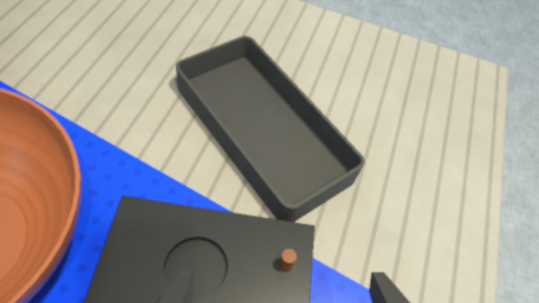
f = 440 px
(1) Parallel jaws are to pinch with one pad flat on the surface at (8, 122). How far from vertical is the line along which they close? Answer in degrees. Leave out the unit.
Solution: 60
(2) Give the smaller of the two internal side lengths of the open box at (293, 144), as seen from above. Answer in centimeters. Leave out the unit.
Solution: 5.8
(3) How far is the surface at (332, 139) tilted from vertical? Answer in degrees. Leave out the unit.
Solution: 0
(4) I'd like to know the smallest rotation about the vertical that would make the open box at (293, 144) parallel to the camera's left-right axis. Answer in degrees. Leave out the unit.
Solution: 54
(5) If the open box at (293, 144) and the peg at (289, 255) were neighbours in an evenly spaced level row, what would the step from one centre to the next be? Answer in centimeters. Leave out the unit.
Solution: 10.1
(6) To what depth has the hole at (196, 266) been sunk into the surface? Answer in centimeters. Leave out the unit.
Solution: 0.4
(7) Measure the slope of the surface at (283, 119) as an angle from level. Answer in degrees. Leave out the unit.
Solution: 0
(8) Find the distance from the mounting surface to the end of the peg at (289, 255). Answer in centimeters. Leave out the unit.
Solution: 1.4
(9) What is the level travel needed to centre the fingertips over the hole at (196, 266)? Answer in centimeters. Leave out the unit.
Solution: 4.3
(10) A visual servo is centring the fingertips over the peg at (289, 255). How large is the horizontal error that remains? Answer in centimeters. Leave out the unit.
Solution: 2.2
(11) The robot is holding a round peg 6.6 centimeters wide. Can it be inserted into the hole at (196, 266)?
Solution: Nope
